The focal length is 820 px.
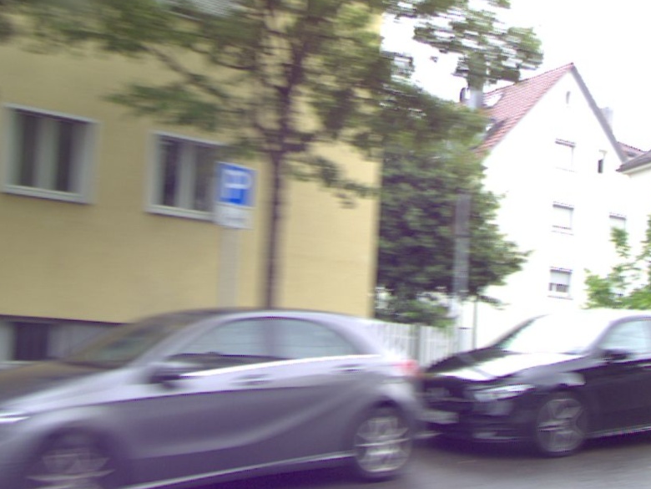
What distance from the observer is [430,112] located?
1056 cm

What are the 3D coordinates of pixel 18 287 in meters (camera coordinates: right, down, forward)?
(-4.00, 0.54, 10.68)

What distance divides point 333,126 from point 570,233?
29.5 meters

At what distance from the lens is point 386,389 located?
22.6 ft

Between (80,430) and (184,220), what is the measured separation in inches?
259

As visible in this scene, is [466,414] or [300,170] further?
[300,170]

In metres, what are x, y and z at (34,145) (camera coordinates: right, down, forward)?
(-3.88, -1.24, 11.01)

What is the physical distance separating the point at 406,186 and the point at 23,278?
7.34 metres

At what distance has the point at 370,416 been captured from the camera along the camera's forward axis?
271 inches

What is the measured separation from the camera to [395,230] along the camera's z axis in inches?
623

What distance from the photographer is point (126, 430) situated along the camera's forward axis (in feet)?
18.2

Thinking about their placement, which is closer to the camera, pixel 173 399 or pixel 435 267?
pixel 173 399

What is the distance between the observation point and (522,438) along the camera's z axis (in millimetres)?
8096

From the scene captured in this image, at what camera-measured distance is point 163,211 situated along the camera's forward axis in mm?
11777

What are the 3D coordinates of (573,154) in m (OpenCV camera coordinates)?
(11.49, -3.96, 38.40)

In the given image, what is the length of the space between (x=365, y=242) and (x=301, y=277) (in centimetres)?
132

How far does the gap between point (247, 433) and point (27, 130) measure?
758 cm

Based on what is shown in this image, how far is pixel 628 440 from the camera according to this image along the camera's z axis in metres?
8.70

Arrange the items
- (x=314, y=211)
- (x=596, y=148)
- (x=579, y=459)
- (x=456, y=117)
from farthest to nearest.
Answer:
(x=596, y=148) → (x=314, y=211) → (x=456, y=117) → (x=579, y=459)

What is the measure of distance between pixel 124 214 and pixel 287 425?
591 centimetres

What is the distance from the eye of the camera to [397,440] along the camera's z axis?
693 cm

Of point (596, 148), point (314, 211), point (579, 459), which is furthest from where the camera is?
point (596, 148)

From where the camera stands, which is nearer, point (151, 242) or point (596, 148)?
point (151, 242)
